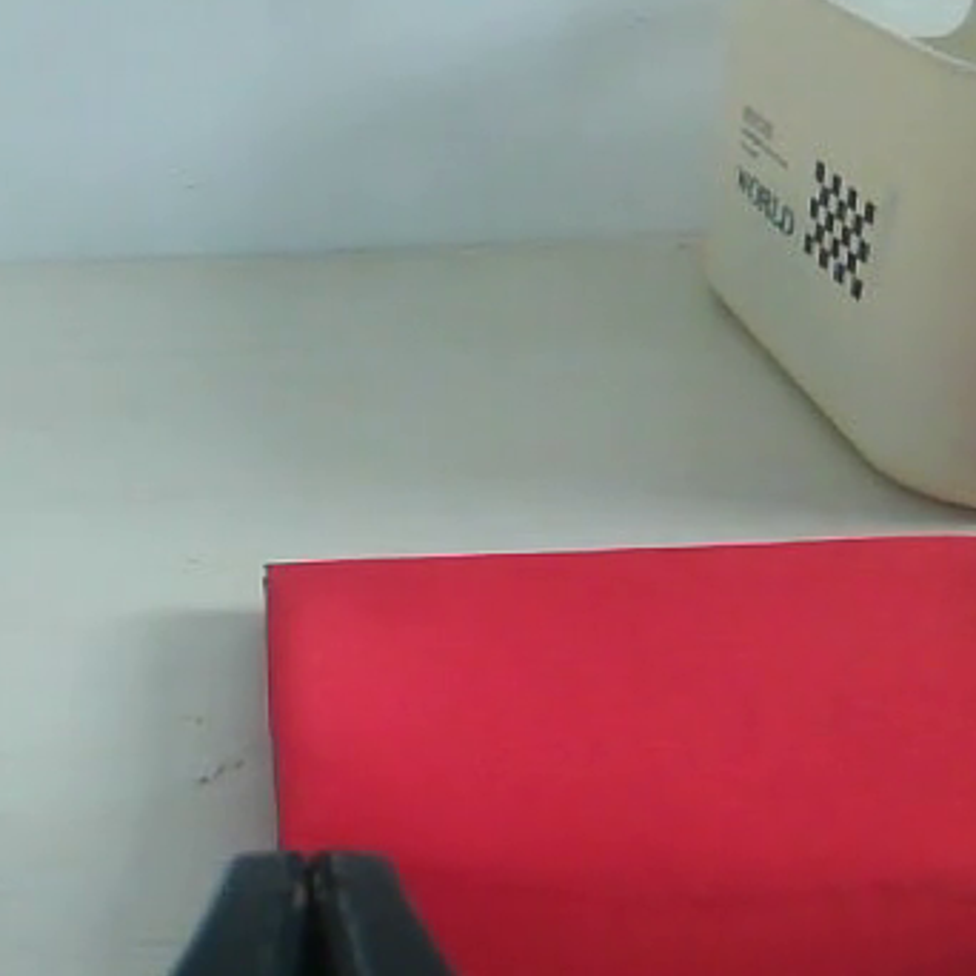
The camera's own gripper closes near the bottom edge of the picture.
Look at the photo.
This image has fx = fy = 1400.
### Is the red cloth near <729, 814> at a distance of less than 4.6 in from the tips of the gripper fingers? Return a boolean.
false

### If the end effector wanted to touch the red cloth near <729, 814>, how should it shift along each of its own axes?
right by 4.1 in, down by 4.1 in, forward by 8.1 in

